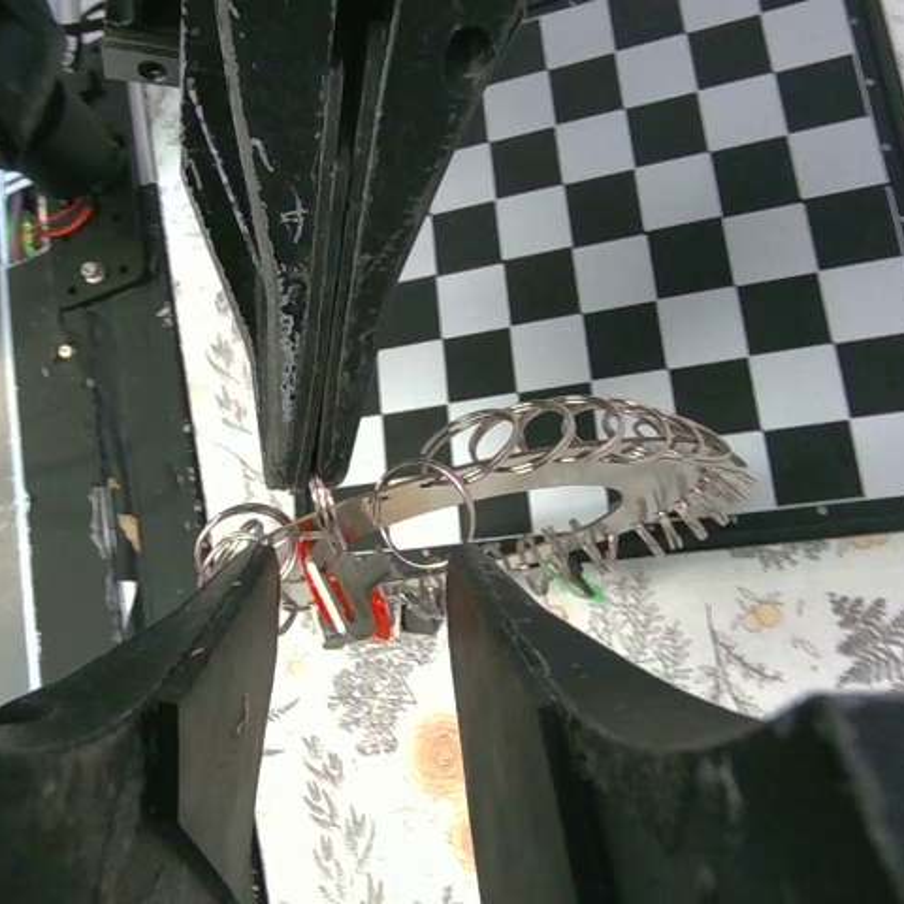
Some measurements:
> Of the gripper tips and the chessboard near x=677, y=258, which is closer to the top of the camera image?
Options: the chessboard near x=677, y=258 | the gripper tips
the chessboard near x=677, y=258
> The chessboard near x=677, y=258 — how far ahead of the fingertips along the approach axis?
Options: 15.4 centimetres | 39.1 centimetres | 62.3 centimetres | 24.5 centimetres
24.5 centimetres
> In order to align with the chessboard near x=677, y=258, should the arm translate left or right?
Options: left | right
right
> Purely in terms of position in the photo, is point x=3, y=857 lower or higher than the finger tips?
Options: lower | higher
lower
